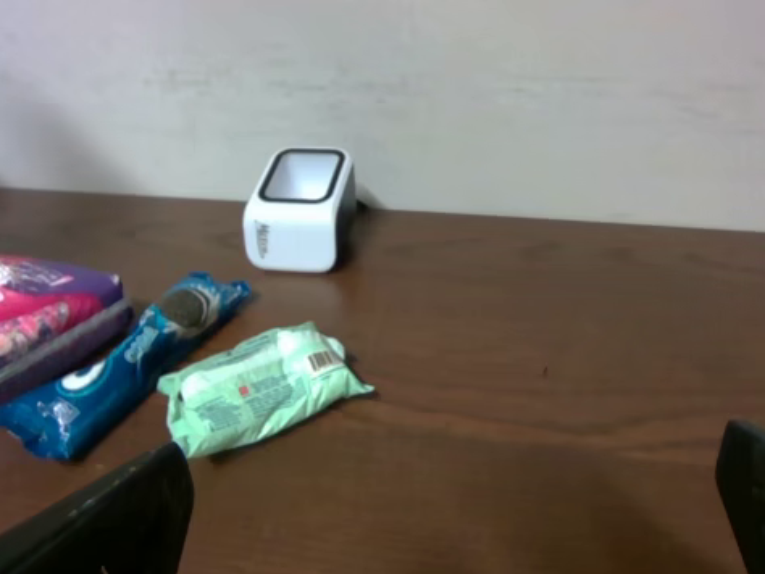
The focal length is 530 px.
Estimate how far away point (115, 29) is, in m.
0.571
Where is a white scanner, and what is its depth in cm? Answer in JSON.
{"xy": [300, 210], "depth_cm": 47.1}
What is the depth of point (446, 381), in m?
0.366
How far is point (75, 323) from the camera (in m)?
0.362
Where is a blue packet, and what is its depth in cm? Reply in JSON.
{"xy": [63, 416], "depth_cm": 30.3}
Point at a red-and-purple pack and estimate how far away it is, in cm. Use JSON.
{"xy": [28, 313], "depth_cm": 34.0}
